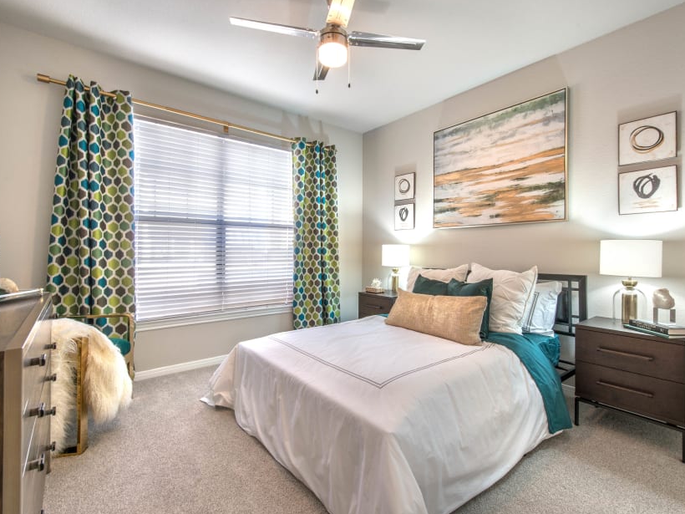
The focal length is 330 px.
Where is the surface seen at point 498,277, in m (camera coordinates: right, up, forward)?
(1.24, -0.17, 2.62)

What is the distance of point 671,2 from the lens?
2209mm

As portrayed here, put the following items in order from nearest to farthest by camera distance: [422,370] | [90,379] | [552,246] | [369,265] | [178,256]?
[422,370] < [90,379] < [552,246] < [178,256] < [369,265]

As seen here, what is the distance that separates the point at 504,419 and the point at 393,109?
3.42 m

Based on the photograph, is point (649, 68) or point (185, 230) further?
point (185, 230)

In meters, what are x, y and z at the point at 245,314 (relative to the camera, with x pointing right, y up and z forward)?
(-1.09, -0.65, 3.78)

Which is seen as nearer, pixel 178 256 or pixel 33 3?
pixel 33 3

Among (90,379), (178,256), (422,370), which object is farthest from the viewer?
(178,256)

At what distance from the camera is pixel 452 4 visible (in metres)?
2.25

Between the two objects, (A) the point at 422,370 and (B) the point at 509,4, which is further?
(B) the point at 509,4

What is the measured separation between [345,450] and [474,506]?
2.37 feet

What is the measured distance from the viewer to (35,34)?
2682 millimetres

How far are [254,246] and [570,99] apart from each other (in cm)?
333

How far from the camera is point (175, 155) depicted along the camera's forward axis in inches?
131

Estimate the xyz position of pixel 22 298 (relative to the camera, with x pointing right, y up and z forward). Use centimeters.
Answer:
(-158, -21, 169)

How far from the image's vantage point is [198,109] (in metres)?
3.44

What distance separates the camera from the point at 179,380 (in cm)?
310

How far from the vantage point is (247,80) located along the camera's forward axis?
3324 mm

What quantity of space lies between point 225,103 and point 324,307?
2.56 meters

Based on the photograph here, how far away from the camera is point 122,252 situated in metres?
2.92

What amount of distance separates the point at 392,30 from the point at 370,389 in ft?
8.34

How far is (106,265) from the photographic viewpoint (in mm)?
2847

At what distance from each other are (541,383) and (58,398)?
2.88 meters
